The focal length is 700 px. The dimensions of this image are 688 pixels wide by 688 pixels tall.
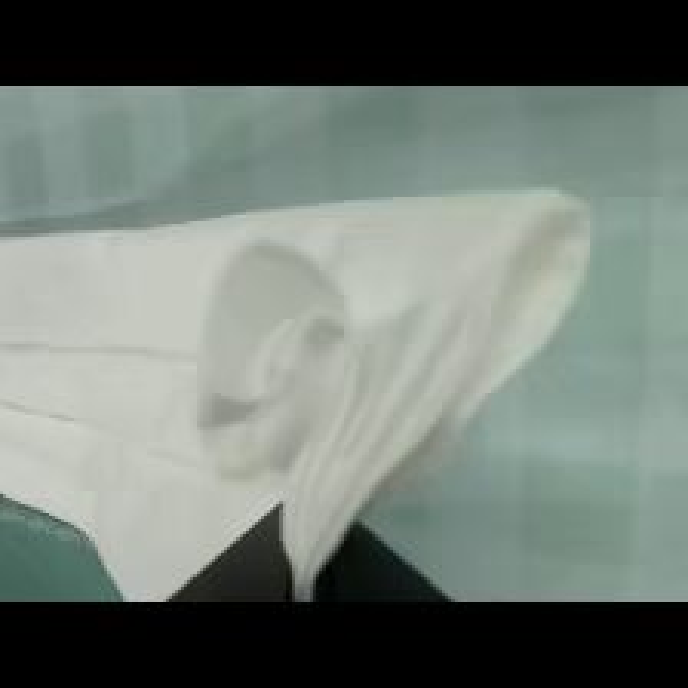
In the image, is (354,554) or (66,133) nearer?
(354,554)

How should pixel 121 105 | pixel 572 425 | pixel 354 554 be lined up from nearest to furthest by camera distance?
pixel 354 554 < pixel 572 425 < pixel 121 105

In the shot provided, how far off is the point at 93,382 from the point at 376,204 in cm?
16.6

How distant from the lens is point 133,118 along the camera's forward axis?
13.28 inches

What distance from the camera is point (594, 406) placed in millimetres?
240

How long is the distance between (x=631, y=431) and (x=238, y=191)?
186 mm

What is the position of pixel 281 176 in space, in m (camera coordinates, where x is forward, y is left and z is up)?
(0.293, 0.007, 0.086)

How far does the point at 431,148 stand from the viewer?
0.816 ft

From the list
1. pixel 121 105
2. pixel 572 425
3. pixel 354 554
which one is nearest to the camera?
pixel 354 554

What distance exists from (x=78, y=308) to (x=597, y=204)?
240mm

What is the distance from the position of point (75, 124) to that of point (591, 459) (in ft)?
0.967

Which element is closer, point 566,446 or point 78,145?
point 566,446

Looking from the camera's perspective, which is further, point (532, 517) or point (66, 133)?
point (66, 133)

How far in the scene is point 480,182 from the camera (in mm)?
242

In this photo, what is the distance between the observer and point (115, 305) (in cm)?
33.5

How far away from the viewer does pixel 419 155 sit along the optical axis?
0.253m

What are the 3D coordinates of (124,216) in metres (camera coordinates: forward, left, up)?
(0.362, 0.090, 0.085)

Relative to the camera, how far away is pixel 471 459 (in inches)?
10.80

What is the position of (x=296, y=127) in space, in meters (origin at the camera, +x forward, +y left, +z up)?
(0.282, 0.001, 0.102)

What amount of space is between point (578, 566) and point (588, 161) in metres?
0.144

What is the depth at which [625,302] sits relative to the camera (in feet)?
0.737

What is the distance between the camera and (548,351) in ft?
0.796

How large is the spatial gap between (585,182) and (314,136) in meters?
0.106
